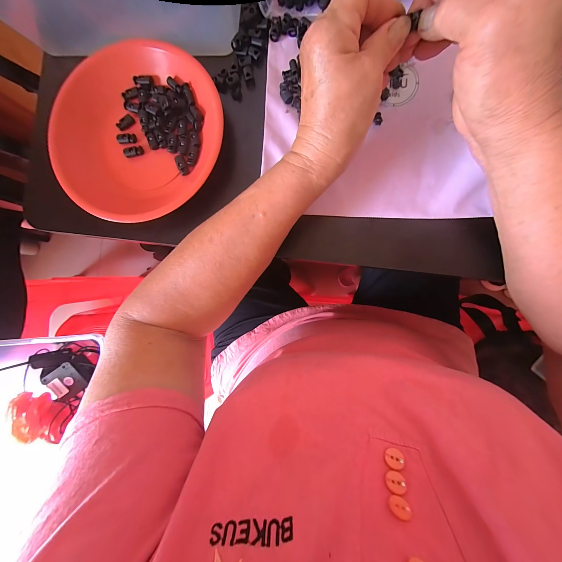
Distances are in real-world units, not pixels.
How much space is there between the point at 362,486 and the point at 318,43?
28.4cm

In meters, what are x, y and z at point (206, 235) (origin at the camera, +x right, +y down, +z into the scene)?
(-0.066, -0.041, 0.211)

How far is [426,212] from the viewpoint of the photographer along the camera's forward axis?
0.243 metres

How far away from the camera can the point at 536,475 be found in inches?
5.48

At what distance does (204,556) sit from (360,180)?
0.306 m

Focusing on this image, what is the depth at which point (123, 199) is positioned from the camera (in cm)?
26.9

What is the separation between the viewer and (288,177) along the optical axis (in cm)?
19.1

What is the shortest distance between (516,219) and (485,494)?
191 mm

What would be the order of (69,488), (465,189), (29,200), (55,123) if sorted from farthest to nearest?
(29,200), (55,123), (465,189), (69,488)

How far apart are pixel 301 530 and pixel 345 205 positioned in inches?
10.01

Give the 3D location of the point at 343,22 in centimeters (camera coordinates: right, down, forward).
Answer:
(4.0, -16.4, 15.0)

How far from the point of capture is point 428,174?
0.246 meters

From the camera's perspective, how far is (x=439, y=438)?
0.158 meters

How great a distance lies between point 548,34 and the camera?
0.130 metres

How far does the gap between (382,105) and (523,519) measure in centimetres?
33.8

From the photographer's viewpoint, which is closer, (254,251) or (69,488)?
(69,488)

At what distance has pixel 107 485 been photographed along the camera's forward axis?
5.13 inches

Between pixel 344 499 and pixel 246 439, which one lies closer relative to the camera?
pixel 344 499

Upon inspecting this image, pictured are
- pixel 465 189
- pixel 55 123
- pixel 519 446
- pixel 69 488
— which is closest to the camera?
pixel 69 488

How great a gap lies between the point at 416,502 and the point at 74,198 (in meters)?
0.398

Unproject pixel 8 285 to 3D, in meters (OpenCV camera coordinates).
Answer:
(-0.675, 0.012, 0.586)

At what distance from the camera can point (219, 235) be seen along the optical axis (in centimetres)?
20.8

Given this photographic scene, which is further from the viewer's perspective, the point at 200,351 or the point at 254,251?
the point at 200,351
